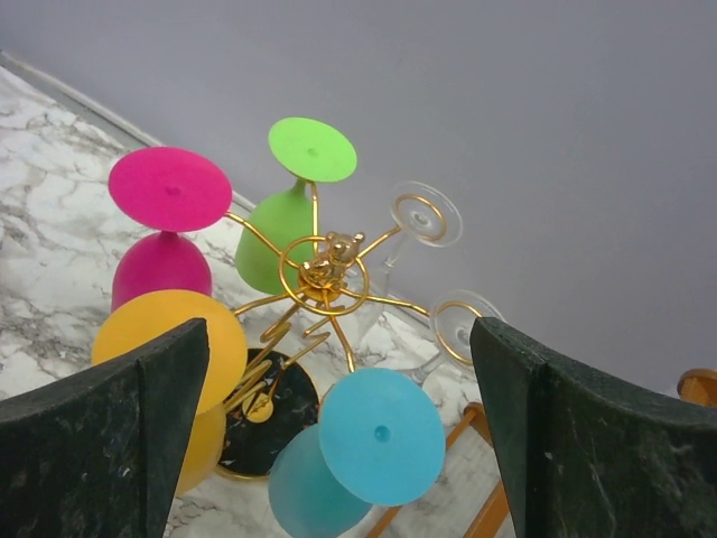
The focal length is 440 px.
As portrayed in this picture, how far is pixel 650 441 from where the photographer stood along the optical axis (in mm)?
60

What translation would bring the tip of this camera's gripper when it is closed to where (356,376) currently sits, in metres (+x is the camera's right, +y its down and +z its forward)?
(0.005, 0.043, 0.109)

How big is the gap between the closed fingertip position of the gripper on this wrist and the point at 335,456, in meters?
0.110

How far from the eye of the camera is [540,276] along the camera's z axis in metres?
0.585

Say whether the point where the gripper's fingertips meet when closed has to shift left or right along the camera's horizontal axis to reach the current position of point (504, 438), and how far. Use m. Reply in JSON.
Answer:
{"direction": "right", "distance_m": 0.046}

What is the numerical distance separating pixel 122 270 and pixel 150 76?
43.6 cm

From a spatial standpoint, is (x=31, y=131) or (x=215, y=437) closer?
(x=215, y=437)

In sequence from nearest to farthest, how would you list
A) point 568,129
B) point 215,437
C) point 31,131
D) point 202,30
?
point 215,437 → point 568,129 → point 202,30 → point 31,131

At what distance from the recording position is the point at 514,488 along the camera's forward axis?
0.112m

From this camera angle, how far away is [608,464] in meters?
0.070

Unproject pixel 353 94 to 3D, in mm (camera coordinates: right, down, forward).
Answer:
(-9, -213, 533)

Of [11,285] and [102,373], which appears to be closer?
[102,373]

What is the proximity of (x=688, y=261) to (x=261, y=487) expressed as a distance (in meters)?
0.539

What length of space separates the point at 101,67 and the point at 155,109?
0.336ft

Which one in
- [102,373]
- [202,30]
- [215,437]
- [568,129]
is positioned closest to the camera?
[102,373]

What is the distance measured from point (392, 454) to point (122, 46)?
68.4cm

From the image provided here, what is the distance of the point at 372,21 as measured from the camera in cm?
46.9

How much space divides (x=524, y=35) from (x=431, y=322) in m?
0.302

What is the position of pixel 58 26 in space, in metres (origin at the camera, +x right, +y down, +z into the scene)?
(-0.456, -0.370, 0.659)

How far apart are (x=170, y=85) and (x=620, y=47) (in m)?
0.575

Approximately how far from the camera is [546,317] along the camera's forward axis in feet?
2.045

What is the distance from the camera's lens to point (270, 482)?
1.160ft

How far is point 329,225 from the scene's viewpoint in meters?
0.688

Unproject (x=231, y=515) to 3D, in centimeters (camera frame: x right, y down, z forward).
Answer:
(-13.6, 25.7, 46.0)

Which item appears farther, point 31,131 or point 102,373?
point 31,131

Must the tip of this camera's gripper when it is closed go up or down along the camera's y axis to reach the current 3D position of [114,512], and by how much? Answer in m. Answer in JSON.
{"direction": "down", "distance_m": 0.031}

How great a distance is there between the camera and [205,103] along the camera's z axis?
63.7cm
